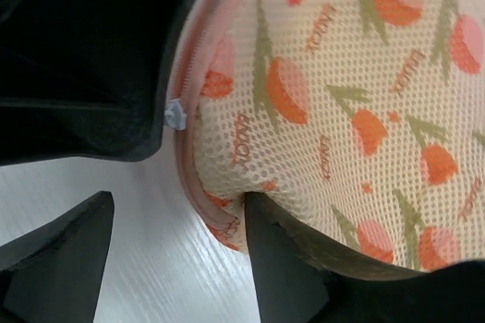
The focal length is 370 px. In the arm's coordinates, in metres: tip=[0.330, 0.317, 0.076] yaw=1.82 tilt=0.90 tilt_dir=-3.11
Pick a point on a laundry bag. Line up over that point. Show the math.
Laundry bag: at (356, 65)
Going straight down, the gripper lands at: (159, 186)
Error right in the picture ≈ 0.084 m
Error up in the picture ≈ 0.057 m
Picture right, in the arm's axes = (cos(yaw), sin(yaw)) = (cos(1.82), sin(1.82)) = (-0.247, 0.969)
Picture up, in the arm's axes = (-sin(yaw), cos(yaw)) = (-0.969, -0.247)
Move = error right × picture right + error up × picture up = 0.084 × (-0.247, 0.969) + 0.057 × (-0.969, -0.247) = (-0.076, 0.067) m
Goal = tip + move = (0.330, 0.317) + (-0.076, 0.067) = (0.254, 0.384) m
Distance to move = √((-0.076)² + 0.067²) = 0.101 m
Already lined up (within 0.02 m)? 0.101 ≥ 0.02, so no
